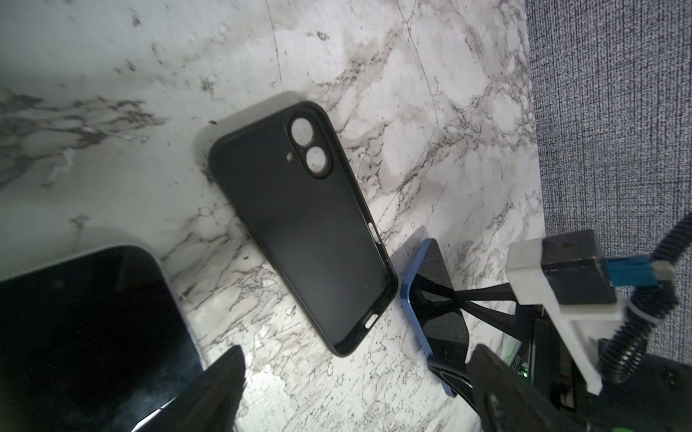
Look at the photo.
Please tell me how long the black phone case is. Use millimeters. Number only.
153
